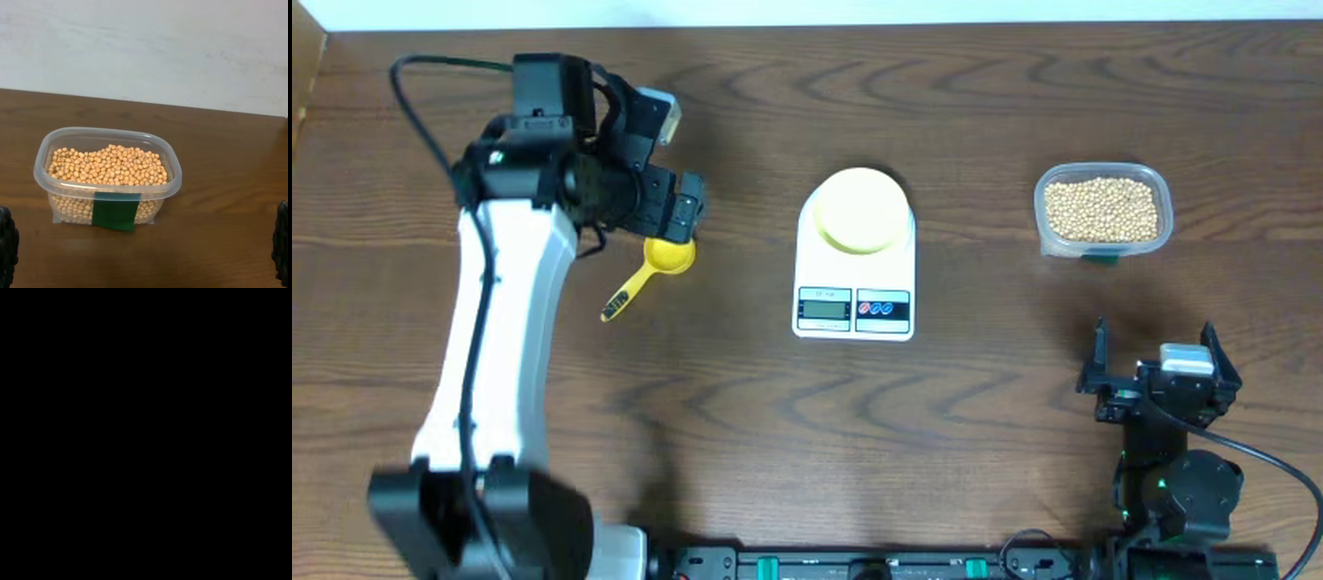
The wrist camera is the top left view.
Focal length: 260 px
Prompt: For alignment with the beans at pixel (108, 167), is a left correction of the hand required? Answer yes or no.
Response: yes

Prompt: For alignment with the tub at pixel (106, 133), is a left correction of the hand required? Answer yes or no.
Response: yes

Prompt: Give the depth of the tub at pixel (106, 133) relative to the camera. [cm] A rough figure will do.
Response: 34 cm

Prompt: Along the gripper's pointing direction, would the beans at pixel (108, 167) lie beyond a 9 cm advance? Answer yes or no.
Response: yes

